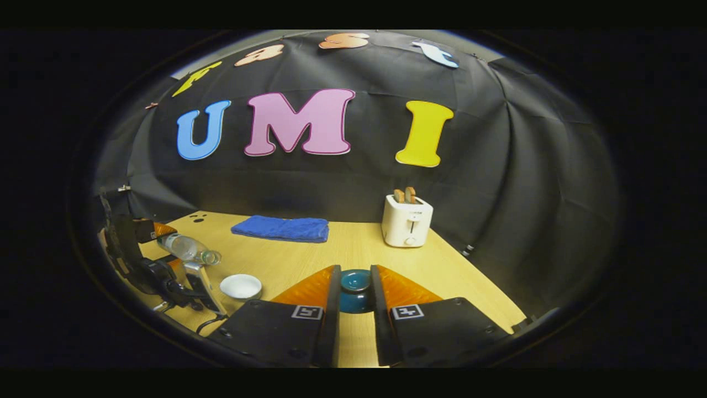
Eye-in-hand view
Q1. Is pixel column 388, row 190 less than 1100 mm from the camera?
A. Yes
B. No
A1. A. Yes

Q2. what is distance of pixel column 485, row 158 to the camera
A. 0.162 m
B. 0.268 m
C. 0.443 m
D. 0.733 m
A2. C. 0.443 m

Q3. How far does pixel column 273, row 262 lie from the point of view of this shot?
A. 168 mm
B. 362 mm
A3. B. 362 mm

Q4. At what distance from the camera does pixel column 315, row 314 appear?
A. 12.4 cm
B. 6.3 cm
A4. B. 6.3 cm

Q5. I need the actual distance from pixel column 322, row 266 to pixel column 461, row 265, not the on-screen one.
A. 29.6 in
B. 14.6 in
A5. B. 14.6 in

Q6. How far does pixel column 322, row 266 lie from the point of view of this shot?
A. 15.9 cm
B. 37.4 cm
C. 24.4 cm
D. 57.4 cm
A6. B. 37.4 cm

